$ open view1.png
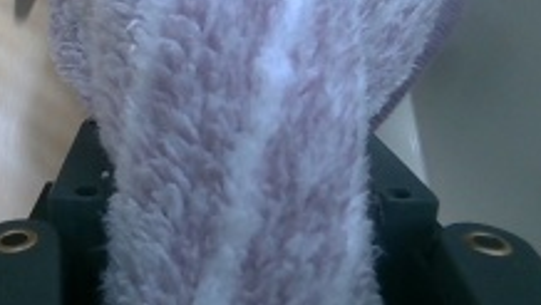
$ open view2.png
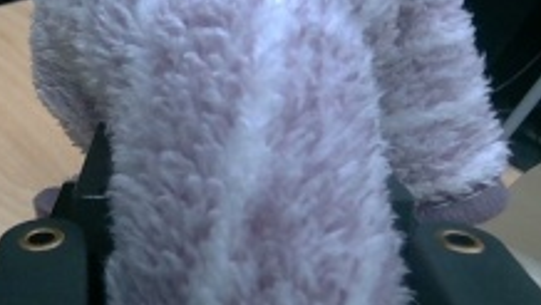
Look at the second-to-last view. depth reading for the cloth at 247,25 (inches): 3
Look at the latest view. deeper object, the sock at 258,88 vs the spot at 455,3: spot at 455,3
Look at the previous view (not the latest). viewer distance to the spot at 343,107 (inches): 3
